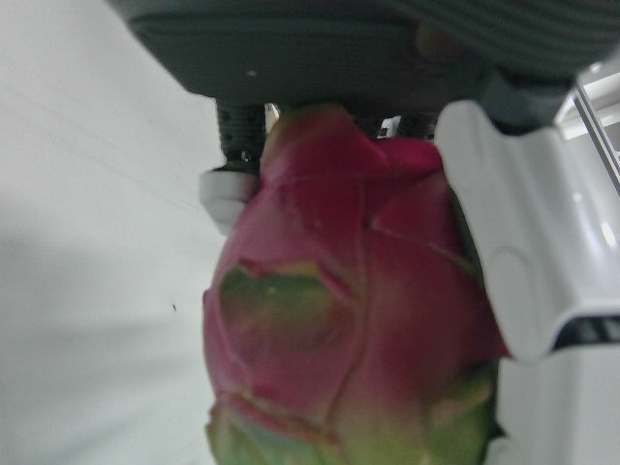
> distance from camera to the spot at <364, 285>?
8.4 centimetres
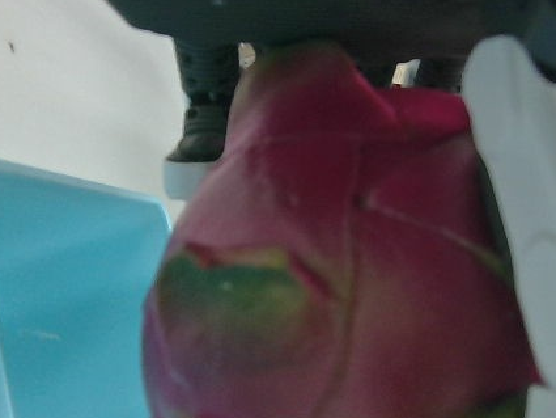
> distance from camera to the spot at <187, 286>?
9.1 centimetres
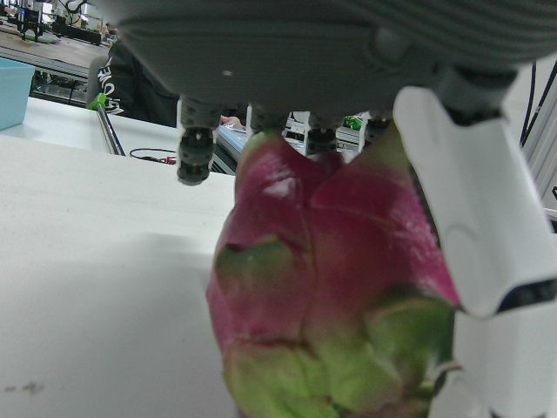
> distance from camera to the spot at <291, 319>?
9.9 centimetres
